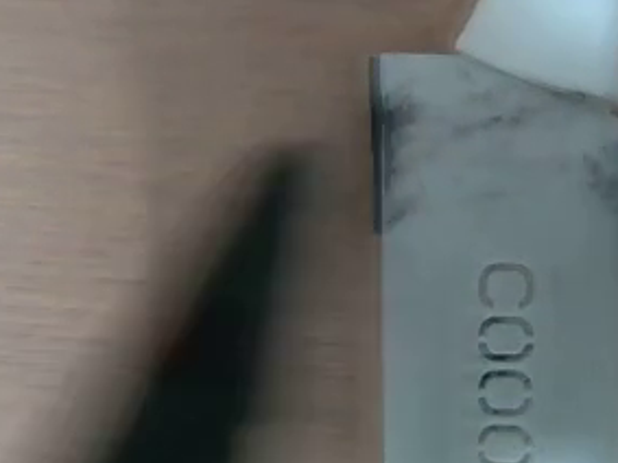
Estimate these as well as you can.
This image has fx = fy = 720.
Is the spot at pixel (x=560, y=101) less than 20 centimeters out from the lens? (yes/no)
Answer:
yes
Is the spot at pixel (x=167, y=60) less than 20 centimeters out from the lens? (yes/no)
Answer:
yes
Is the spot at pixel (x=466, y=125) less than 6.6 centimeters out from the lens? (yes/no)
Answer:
no
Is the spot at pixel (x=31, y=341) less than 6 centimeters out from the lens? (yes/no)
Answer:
no
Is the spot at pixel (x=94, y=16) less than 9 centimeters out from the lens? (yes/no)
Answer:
no
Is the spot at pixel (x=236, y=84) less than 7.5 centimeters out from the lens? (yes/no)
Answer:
no
